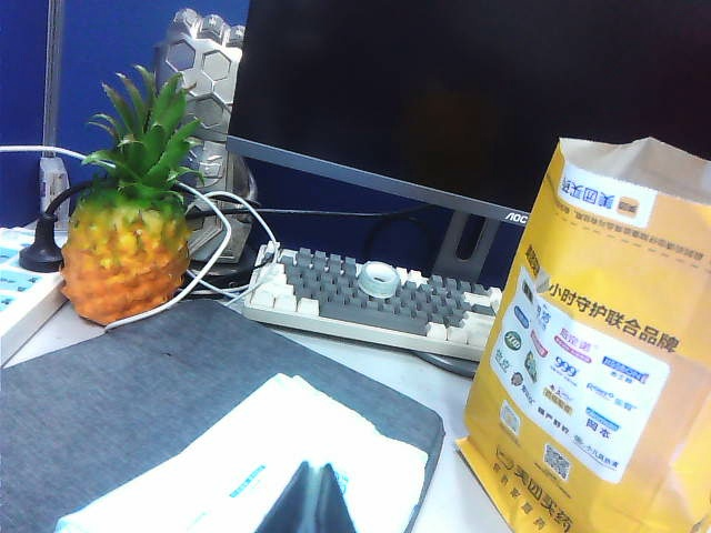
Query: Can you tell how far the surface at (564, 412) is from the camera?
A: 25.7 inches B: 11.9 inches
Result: B: 11.9 inches
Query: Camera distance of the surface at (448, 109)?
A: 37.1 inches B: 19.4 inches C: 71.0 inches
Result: B: 19.4 inches
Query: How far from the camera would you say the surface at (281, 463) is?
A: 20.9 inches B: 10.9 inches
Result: B: 10.9 inches
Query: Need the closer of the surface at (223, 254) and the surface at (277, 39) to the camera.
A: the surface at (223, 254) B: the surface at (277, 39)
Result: B: the surface at (277, 39)
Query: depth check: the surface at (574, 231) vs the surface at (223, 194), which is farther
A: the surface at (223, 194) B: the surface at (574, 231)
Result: A: the surface at (223, 194)
